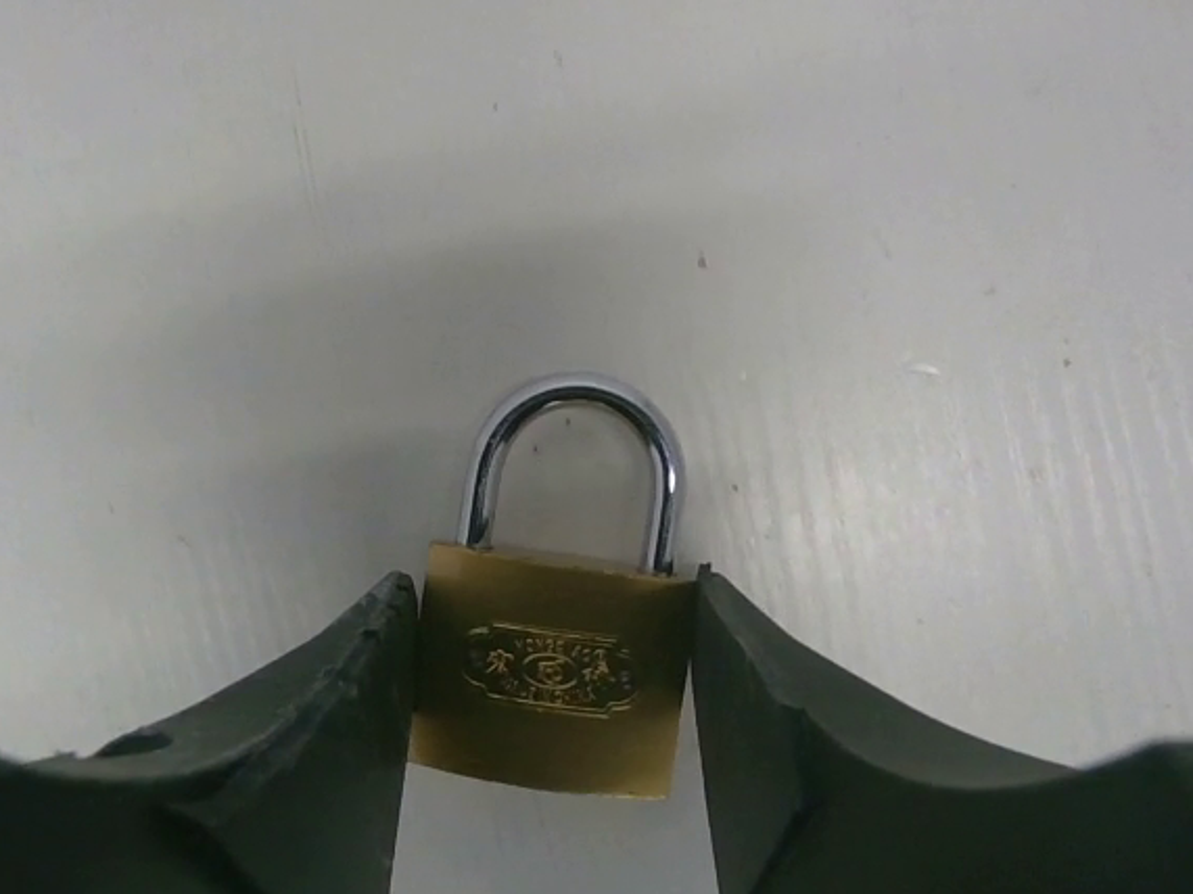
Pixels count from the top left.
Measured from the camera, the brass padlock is 13.7 cm away.
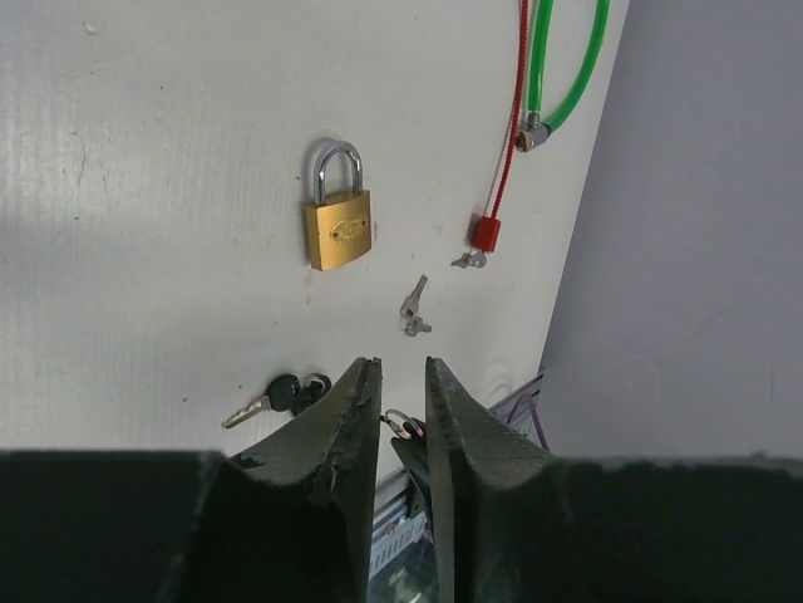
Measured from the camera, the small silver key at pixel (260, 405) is 29.8 cm away.
